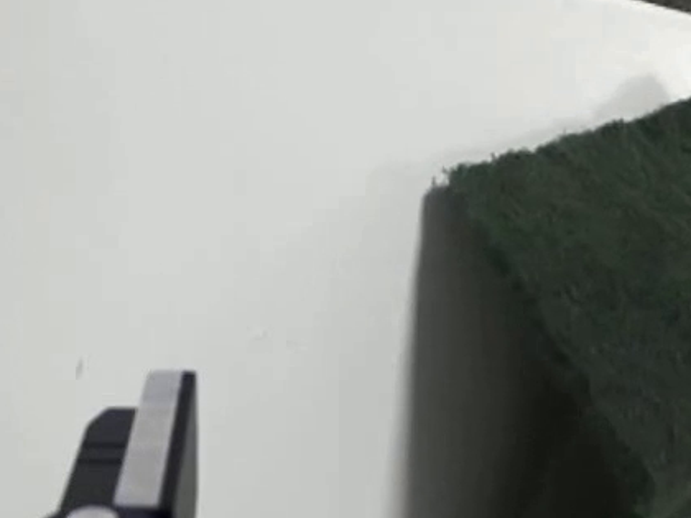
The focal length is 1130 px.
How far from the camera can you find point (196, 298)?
0.203 metres

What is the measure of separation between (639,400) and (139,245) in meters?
0.109

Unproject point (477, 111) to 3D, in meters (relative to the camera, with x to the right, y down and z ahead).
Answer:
(0.029, -0.032, 0.254)

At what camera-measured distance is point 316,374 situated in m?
0.229

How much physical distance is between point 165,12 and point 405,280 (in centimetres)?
8.4

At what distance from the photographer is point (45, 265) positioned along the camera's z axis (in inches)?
7.03

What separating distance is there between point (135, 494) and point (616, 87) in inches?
8.05

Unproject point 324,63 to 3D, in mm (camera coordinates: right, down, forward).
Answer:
(-4, -37, 218)

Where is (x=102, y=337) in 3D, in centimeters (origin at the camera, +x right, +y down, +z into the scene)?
(-4.2, 1.4, 18.9)

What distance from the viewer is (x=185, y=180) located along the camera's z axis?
197 mm

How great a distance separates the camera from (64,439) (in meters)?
0.186

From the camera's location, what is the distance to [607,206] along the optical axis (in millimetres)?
261

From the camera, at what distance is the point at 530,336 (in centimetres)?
23.5

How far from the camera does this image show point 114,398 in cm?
19.2

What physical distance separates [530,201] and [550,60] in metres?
0.041

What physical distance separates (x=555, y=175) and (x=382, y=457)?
0.075m

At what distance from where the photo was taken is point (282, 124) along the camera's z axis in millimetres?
212
